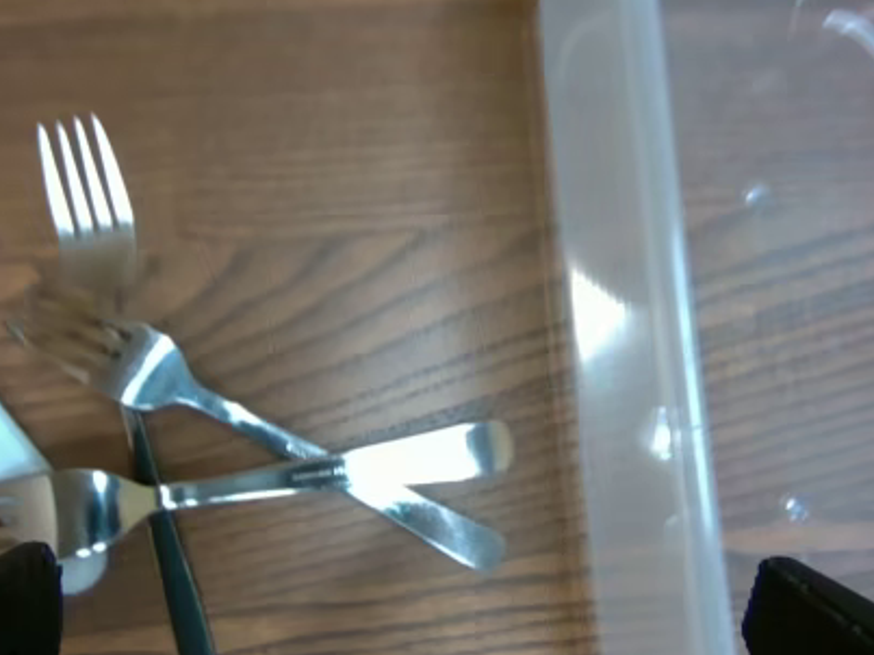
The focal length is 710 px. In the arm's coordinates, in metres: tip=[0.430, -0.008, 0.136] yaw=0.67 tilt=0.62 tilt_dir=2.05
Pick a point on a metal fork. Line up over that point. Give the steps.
Metal fork: pixel (113, 352)
Going straight down, the gripper lands at: (348, 496)
Offset right in the image ~ -0.077 m
Offset up in the image ~ 0.046 m
Image right, in the arm's axes = (cos(yaw), sin(yaw)) = (cos(0.67), sin(0.67)) = (0.784, 0.621)
Image up, in the arm's axes = (-sin(yaw), cos(yaw)) = (-0.621, 0.784)
Move = offset right * image right + offset up * image up = -0.077 * (0.784, 0.621) + 0.046 * (-0.621, 0.784) = (-0.089, -0.012) m
Target = tip + move = (0.430, -0.008) + (-0.089, -0.012) = (0.341, -0.020) m
Distance to move = sqrt((-0.089)**2 + (-0.012)**2) = 0.090 m
Already lined up (within 0.02 m)? 0.090 >= 0.02, so no
